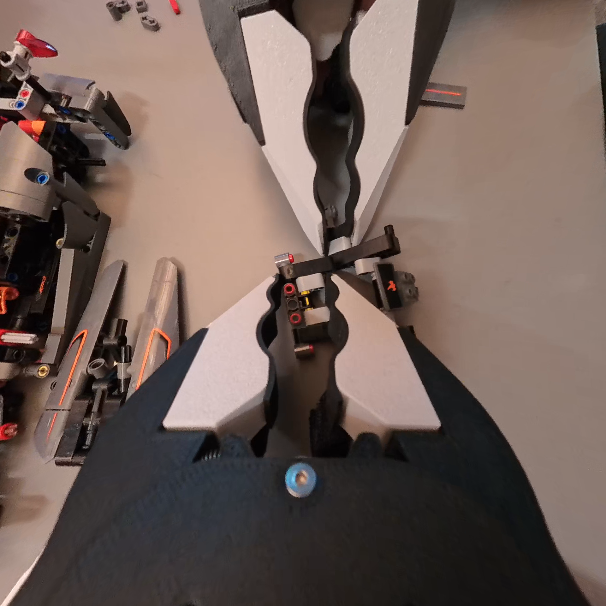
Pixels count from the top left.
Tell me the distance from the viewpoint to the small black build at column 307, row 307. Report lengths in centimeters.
13.7 centimeters.

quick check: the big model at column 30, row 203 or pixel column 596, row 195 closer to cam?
The big model at column 30, row 203.

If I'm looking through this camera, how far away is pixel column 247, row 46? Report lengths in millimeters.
98 millimeters.

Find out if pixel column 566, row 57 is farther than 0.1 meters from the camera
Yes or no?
Yes.

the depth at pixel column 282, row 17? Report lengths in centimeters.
9.4 centimeters.

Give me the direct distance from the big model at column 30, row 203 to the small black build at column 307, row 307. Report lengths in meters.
0.147 meters.

